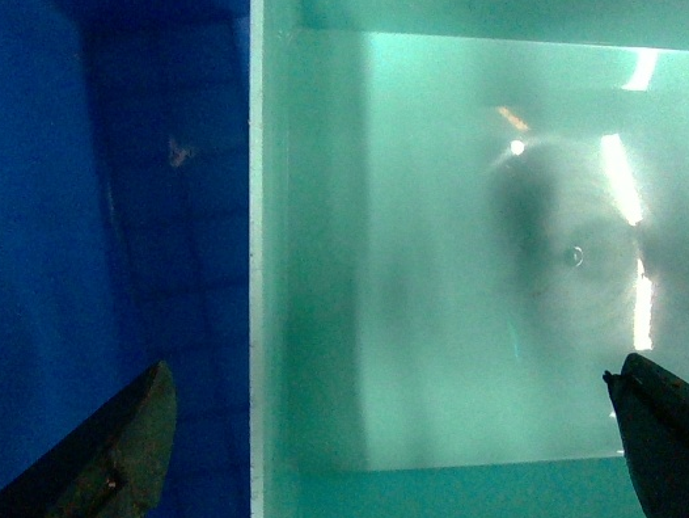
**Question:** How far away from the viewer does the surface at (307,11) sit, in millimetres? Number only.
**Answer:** 226

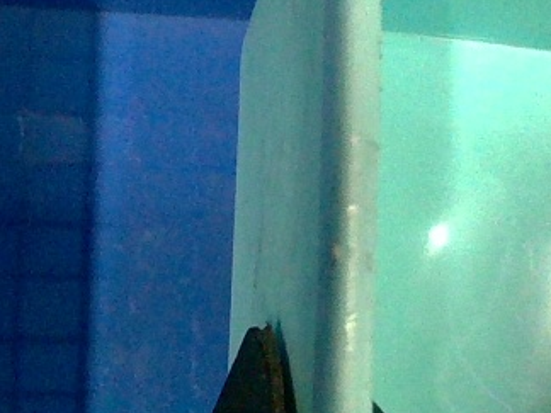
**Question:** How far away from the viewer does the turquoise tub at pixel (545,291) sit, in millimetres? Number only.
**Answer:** 177

